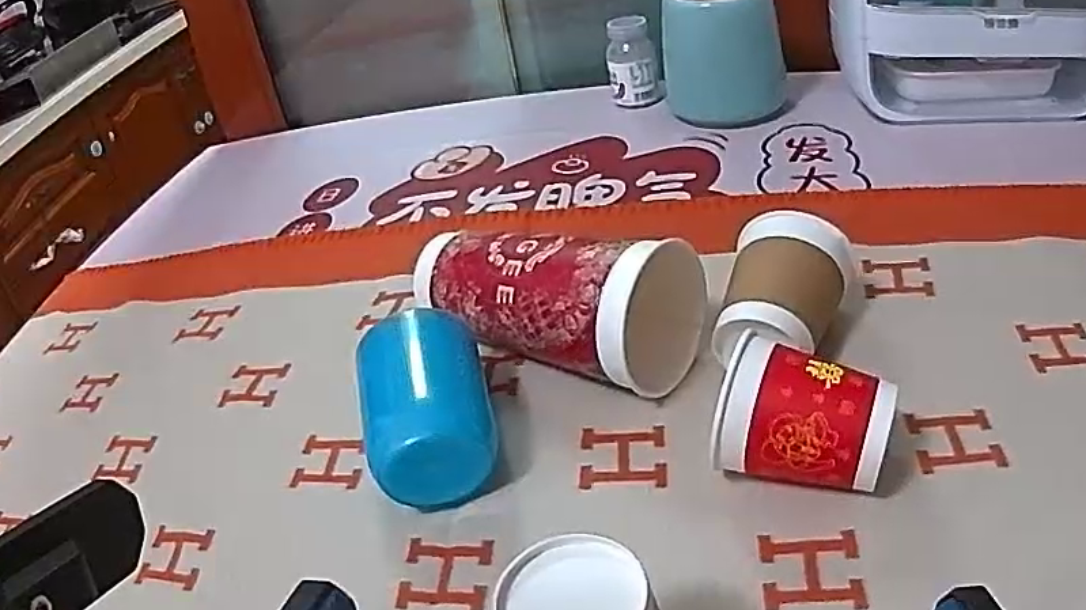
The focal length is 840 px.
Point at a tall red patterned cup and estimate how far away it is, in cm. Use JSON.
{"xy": [609, 311], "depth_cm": 42.3}
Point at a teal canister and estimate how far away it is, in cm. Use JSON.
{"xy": [723, 60], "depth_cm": 70.5}
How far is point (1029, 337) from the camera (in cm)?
46.9
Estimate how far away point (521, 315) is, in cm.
46.1
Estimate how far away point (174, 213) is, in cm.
80.2
